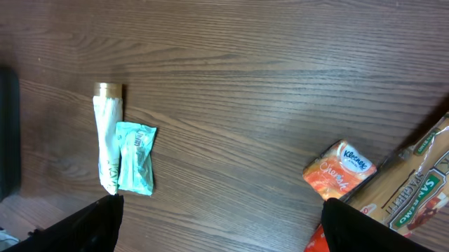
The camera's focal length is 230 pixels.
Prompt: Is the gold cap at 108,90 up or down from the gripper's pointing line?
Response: You'd move down.

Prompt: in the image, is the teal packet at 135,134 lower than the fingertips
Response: No.

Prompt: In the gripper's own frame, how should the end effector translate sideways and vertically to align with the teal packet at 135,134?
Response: Go 15.7 cm left and 11.1 cm down.

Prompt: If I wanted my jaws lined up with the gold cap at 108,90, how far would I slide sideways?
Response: My estimate is 20.4 cm left.

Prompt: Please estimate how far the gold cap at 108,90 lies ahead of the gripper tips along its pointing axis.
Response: About 31.7 cm.

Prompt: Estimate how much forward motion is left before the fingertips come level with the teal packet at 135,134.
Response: Something like 28.7 cm.

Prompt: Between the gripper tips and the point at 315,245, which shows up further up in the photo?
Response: The gripper tips are further up in the photo.

